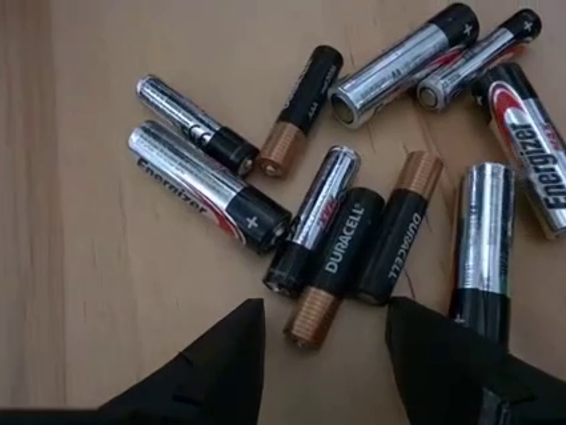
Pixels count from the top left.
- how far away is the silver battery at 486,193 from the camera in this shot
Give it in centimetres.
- 10.6 centimetres
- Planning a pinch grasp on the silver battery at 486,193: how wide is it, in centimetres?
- 1.2 centimetres
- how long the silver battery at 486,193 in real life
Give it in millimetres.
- 32 millimetres
